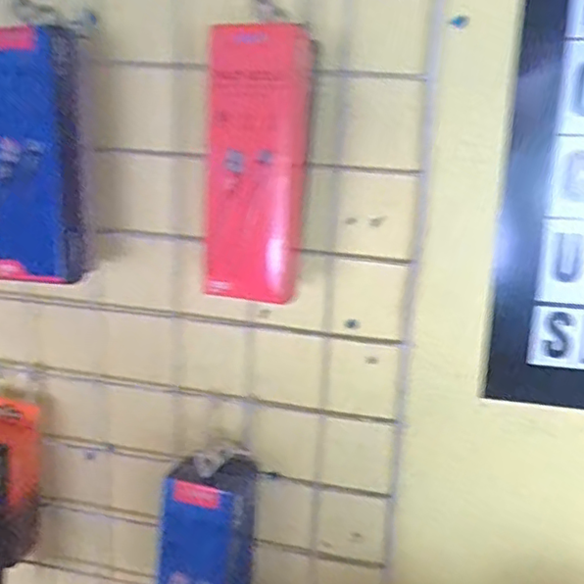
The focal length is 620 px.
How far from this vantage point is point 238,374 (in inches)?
17.92

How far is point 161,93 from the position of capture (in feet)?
1.388

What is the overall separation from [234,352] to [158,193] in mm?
127

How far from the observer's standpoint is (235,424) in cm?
46.5

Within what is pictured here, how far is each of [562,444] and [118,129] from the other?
0.373 metres

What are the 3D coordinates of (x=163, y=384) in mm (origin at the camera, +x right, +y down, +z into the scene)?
(-97, 70, 472)

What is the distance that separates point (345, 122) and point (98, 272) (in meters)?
0.205

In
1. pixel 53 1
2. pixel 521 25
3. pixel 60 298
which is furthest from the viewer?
pixel 60 298

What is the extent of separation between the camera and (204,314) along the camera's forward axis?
0.449 m

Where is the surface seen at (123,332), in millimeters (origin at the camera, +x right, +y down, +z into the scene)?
(-125, 30, 463)

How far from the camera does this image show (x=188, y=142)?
0.433 m

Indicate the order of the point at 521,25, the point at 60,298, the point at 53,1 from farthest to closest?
the point at 60,298
the point at 53,1
the point at 521,25

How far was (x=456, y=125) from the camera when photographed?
0.384 meters

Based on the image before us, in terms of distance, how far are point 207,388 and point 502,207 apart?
0.797ft

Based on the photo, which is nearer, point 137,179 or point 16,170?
point 16,170

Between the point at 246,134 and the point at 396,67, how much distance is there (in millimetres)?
113

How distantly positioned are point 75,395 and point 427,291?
10.91 inches

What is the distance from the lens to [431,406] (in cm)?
42.3

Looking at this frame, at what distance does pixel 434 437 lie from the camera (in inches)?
16.80

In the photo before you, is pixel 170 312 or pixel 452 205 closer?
pixel 452 205

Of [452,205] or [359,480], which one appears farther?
[359,480]

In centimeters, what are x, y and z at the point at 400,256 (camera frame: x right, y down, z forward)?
(7.1, -2.4, 41.0)

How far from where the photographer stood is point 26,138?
0.377 m
